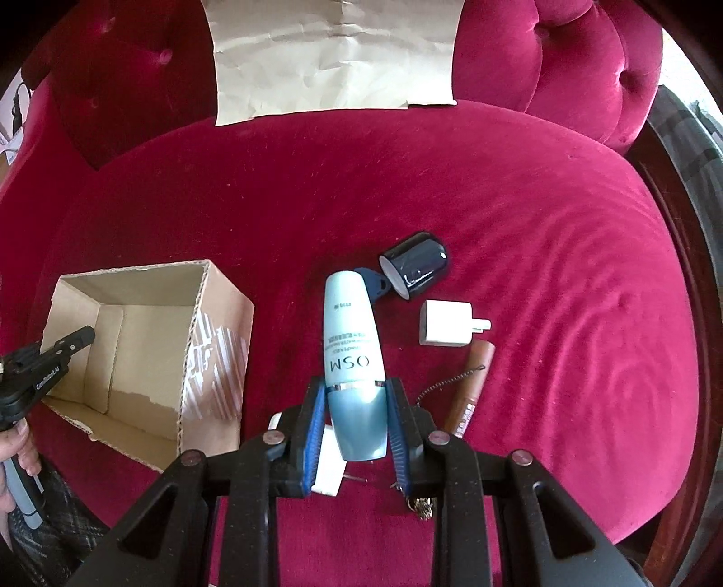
Operator: Suppose the camera were aimed squarely at the brown tube. Which way, left or right, should it pan to center the light blue OSM bottle at <355, 375>?
Robot: left
Operator: If a cloth were dragged sideways across the view toward the right, which would be the final one it met, the light blue OSM bottle at <355, 375> or the brown tube?
Robot: the brown tube
Operator: To blur out the part of the box at <157, 388> for privacy, which half of the image can stay sharp, left or right?
Robot: right
